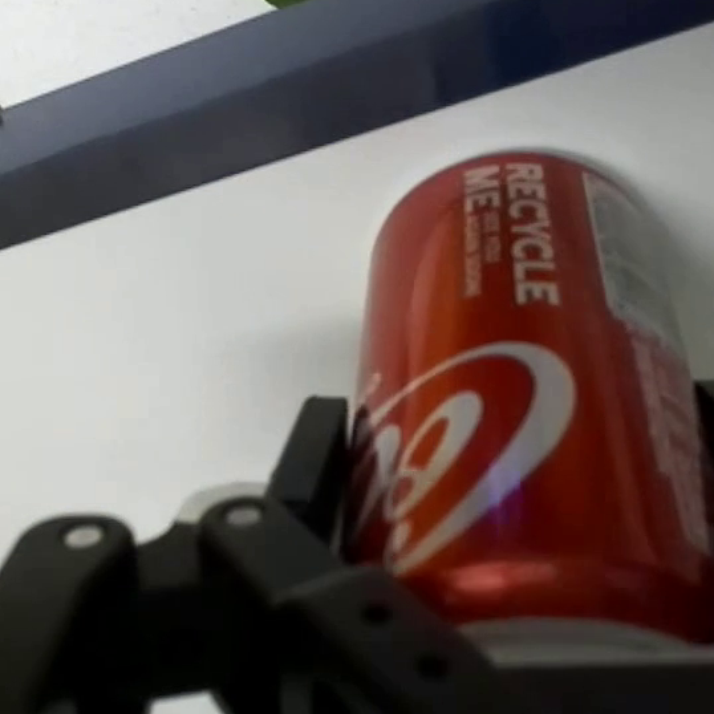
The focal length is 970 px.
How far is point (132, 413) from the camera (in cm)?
23.2
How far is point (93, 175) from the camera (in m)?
0.200
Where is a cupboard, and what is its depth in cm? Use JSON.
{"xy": [64, 380], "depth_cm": 22.6}
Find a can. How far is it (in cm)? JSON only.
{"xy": [494, 305], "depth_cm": 14.9}
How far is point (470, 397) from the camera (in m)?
0.138
